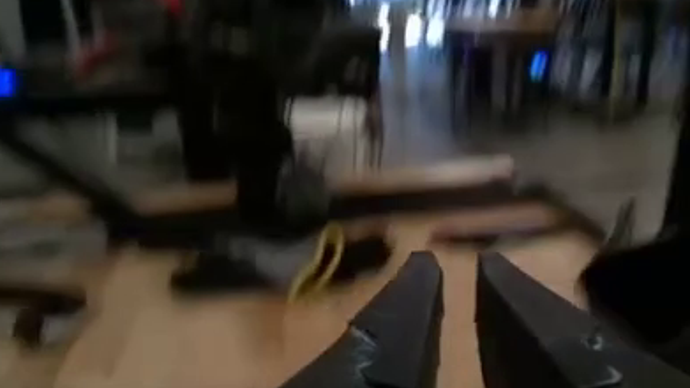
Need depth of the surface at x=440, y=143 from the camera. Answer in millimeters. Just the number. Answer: 3865
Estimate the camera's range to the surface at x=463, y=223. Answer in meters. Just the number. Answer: 0.686
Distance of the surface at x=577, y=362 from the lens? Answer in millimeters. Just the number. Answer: 63
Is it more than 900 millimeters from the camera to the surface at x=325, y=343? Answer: No.
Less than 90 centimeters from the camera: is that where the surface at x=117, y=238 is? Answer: Yes.
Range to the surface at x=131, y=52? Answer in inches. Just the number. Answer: 41.9
